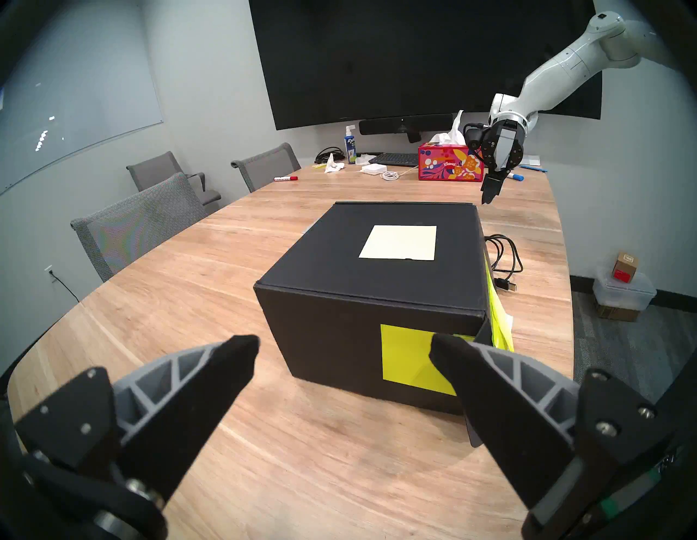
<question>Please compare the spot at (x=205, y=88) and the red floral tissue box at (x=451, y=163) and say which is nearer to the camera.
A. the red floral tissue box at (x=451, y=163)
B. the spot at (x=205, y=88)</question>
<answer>A.</answer>
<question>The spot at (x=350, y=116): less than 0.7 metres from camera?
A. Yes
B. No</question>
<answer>B.</answer>
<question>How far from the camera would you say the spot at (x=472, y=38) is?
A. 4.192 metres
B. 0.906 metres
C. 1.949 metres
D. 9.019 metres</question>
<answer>B.</answer>
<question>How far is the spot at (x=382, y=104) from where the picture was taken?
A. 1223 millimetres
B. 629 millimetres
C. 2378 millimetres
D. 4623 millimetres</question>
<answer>A.</answer>
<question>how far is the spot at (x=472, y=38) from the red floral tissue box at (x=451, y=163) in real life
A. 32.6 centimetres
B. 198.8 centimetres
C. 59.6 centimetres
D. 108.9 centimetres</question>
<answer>C.</answer>
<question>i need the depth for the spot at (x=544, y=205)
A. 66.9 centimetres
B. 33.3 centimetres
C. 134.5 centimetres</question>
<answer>A.</answer>
